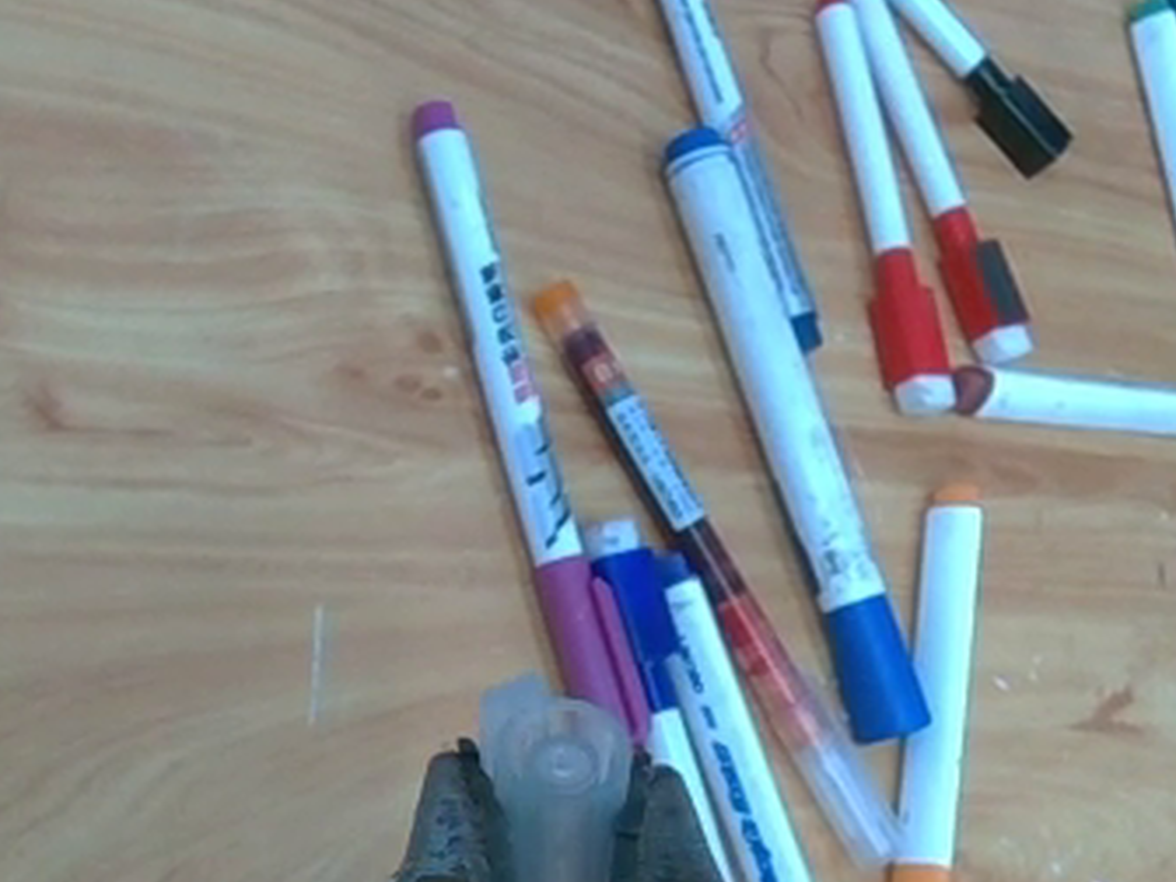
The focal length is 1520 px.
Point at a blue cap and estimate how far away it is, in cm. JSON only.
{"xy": [887, 712], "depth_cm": 33.0}
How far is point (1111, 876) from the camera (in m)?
0.367
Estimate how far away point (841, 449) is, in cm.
35.7
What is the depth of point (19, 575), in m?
0.260
